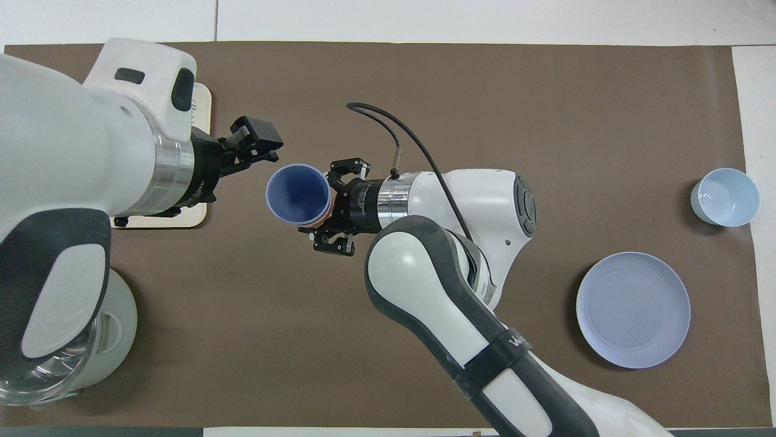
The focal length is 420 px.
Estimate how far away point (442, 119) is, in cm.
88.3
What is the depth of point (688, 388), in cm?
81.4
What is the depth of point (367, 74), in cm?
88.9
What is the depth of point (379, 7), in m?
0.91
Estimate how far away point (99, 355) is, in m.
0.71
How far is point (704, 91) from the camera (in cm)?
88.6
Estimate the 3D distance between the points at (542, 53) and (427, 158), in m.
0.34
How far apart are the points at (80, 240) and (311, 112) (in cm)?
70.1
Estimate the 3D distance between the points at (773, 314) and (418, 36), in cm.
92.7
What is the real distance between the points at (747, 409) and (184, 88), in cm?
109.8
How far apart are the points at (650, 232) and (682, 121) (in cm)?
25.1
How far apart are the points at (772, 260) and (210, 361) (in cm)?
115.0
